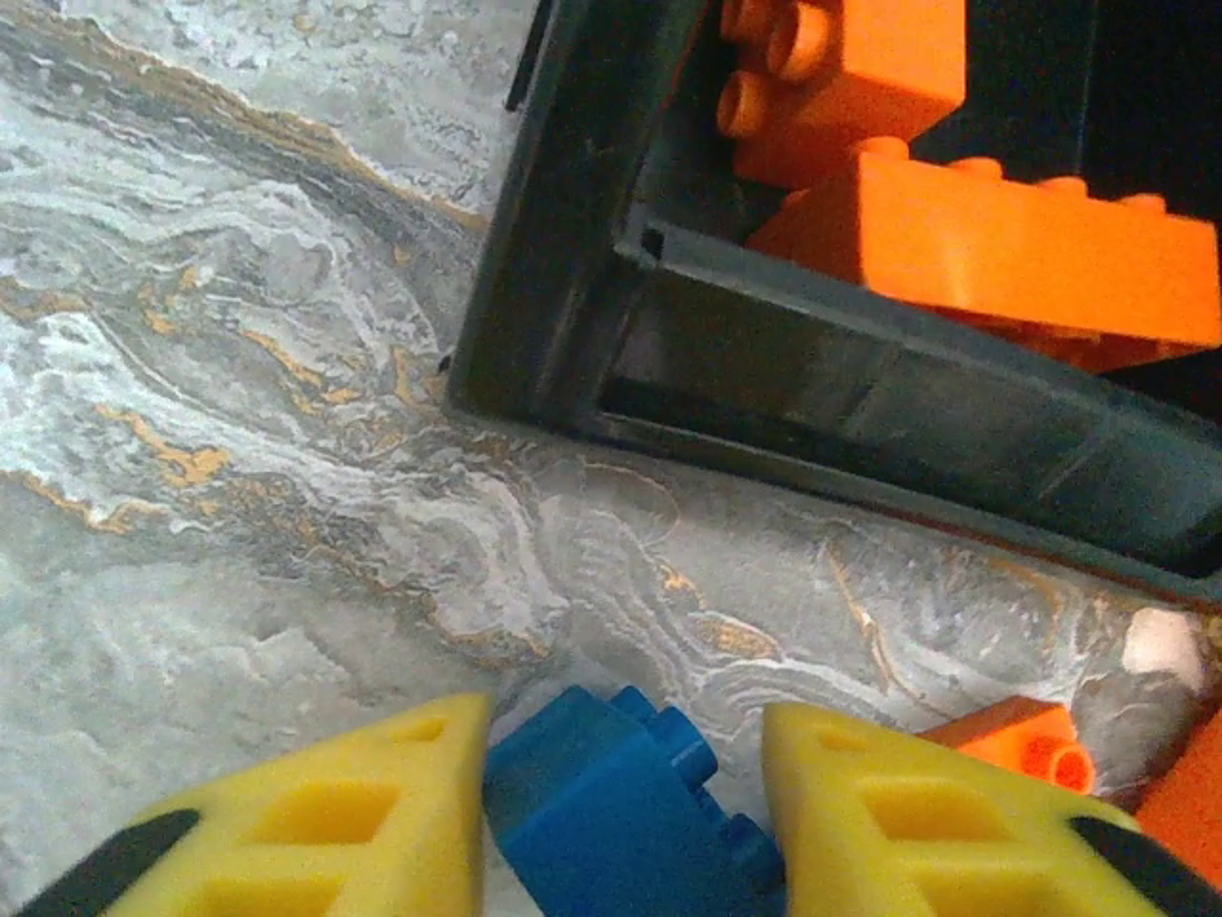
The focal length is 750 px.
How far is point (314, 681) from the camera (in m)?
0.098
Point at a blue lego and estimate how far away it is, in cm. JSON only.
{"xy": [608, 826], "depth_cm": 8.0}
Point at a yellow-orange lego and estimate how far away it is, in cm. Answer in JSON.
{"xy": [833, 75], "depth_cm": 9.5}
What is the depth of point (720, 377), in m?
0.080
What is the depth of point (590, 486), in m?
0.113
